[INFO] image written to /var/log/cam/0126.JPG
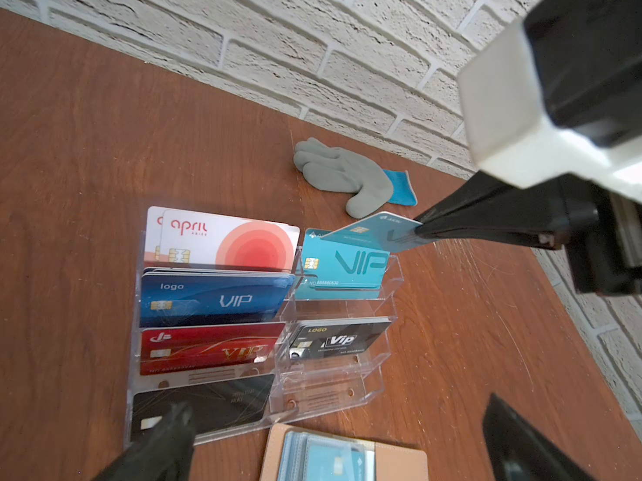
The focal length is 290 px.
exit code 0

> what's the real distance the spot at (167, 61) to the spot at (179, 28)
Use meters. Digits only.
0.045
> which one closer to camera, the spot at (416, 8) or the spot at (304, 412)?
spot at (304, 412)
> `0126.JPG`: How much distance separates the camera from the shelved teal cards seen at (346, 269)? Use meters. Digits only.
0.248
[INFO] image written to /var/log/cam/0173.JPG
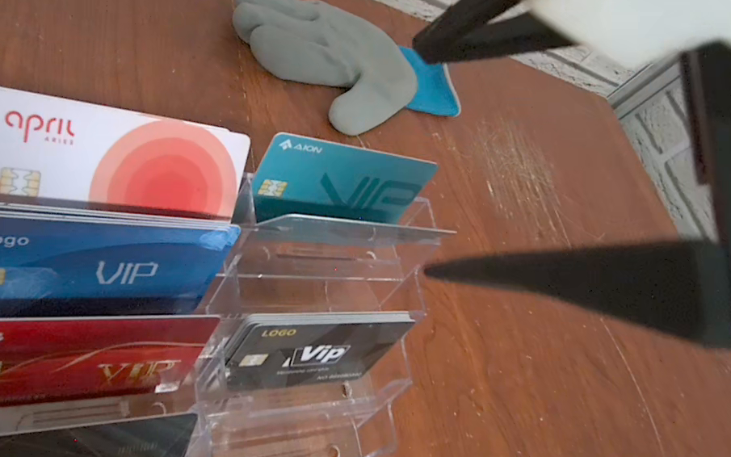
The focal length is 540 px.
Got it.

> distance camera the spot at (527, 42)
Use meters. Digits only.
0.183
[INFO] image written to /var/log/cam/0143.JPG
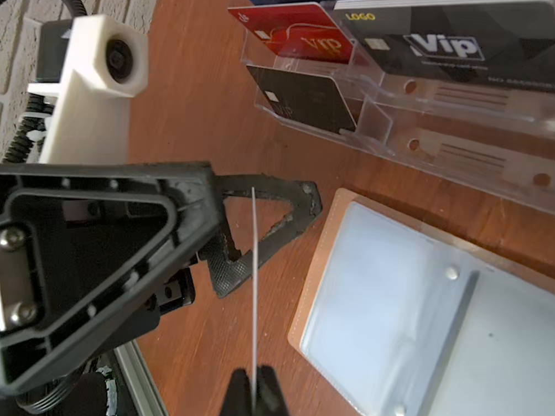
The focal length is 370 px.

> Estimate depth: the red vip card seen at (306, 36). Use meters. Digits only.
0.215
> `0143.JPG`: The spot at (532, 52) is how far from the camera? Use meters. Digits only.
0.131
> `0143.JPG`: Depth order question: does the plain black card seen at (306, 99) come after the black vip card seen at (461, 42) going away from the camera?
yes
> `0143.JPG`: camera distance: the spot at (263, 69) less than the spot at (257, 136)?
yes
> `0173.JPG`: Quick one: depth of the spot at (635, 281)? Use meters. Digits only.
0.125
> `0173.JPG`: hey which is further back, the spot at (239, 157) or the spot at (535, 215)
spot at (535, 215)
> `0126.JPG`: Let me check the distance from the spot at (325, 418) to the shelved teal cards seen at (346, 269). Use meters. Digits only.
0.131
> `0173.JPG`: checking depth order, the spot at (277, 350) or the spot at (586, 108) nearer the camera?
spot at (277, 350)
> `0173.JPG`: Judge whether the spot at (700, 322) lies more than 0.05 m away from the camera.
yes
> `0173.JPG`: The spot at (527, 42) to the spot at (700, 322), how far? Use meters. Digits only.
0.102
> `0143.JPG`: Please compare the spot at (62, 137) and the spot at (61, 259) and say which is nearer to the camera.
spot at (61, 259)
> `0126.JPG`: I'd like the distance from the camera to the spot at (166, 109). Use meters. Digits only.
0.378
